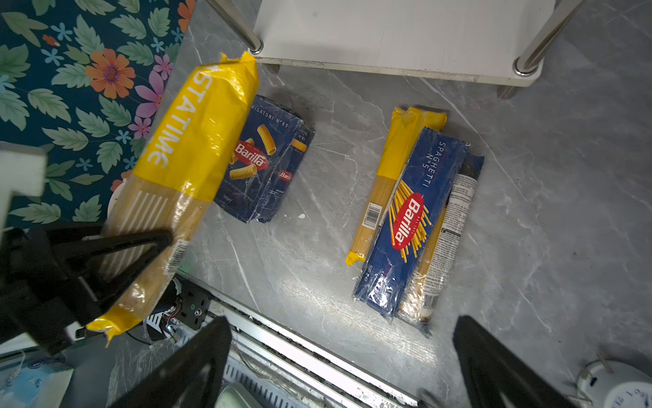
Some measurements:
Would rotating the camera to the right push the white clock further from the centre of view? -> No.
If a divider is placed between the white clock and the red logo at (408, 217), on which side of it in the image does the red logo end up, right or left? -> Left.
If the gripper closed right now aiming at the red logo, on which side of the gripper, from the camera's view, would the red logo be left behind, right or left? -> Right.
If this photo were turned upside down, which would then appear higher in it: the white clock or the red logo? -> The white clock.
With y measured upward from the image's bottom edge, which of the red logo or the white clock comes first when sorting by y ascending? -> The white clock.
